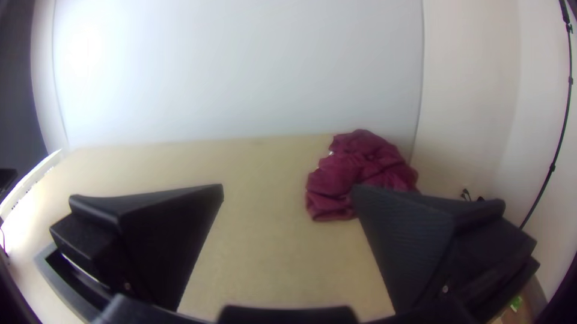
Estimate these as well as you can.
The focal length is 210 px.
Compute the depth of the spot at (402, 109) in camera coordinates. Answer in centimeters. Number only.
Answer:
69.9
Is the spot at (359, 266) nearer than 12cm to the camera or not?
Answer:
No
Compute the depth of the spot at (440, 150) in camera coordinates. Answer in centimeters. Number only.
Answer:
78.3
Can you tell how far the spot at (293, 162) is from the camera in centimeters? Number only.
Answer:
45.0
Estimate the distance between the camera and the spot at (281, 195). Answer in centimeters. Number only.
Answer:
35.1
